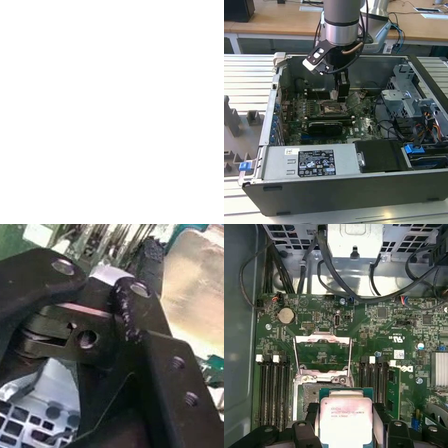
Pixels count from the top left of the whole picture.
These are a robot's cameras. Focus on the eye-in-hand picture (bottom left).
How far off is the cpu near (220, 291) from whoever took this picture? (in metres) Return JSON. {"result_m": 0.138}
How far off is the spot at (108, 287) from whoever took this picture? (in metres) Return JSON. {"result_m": 0.119}
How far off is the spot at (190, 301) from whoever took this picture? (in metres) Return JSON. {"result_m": 0.142}
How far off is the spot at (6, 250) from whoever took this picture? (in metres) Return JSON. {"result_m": 0.240}
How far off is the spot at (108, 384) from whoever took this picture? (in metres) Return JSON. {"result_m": 0.101}
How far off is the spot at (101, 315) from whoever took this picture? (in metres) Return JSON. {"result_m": 0.108}
